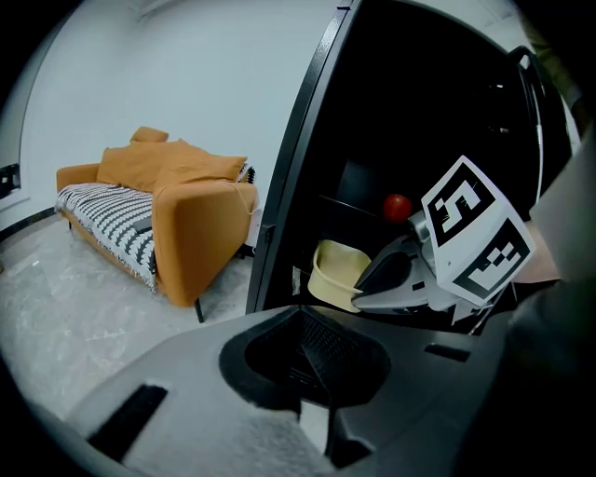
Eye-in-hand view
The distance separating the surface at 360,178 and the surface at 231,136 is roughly 0.80 m.
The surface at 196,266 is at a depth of 0.39 m.
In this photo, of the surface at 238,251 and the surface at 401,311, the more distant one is the surface at 238,251.
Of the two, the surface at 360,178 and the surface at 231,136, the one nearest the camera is the surface at 360,178.
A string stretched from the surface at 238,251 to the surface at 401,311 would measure 1.04 m.
